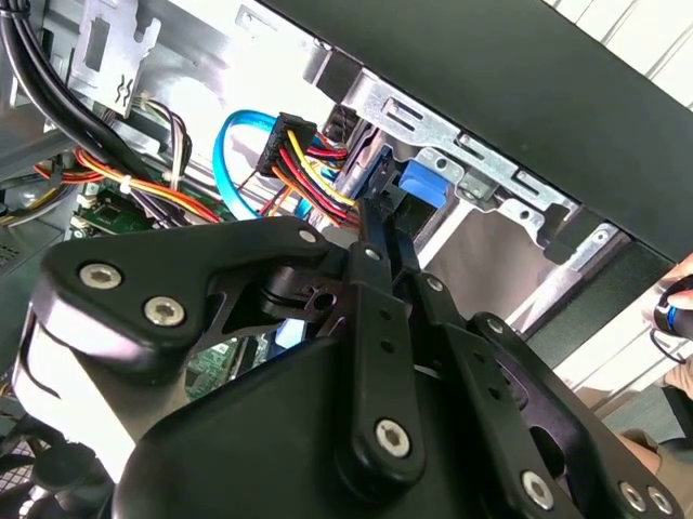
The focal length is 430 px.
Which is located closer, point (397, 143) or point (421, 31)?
point (421, 31)

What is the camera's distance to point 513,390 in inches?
4.19

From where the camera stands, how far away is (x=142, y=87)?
0.941ft

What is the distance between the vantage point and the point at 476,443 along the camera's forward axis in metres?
0.075

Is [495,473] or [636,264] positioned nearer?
[495,473]

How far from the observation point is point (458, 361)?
0.300 feet

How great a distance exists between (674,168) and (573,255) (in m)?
0.039

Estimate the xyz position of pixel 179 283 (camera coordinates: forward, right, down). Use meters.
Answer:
(0.077, -0.030, 0.005)

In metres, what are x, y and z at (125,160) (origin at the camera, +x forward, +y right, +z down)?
(0.217, -0.113, -0.049)

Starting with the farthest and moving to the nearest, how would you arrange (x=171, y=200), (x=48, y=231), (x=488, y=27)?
(x=48, y=231)
(x=171, y=200)
(x=488, y=27)

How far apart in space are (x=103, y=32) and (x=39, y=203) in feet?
0.512

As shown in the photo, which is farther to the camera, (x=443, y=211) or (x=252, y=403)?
(x=443, y=211)

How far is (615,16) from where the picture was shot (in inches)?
10.12

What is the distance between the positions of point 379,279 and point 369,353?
0.035 metres

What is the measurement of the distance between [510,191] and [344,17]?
7.9cm

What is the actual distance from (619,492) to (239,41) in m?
0.135

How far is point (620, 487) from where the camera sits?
0.078 m

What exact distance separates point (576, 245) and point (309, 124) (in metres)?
0.103

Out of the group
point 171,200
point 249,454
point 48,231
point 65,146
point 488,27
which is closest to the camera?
point 249,454

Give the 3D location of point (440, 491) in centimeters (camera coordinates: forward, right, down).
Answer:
(6.9, 1.5, 3.8)

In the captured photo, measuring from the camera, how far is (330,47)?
11.7 centimetres

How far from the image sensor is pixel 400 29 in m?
0.110

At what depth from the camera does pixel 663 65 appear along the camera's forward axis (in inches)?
10.66
